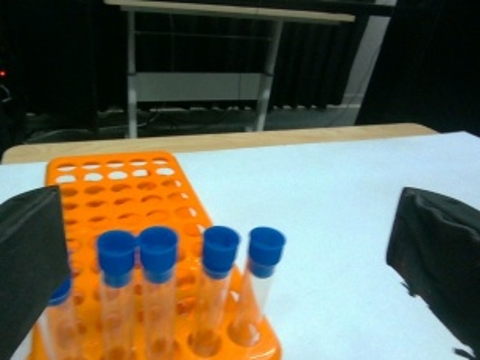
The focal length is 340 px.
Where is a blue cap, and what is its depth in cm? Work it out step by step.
Location: (159, 239)
Edge pixels: (158, 226), (158, 282)
Size in pixels = 282 - 226 = 56 px
True size ≈ 2.2 cm
Distance from the camera = focal length · true size / size in pixels = 340 · 2.2 / 56 = 13.4 cm
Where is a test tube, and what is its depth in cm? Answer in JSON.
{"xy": [267, 237], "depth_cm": 15.5}
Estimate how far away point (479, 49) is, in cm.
109.4
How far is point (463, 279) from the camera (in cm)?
6.5
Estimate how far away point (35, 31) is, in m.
1.629
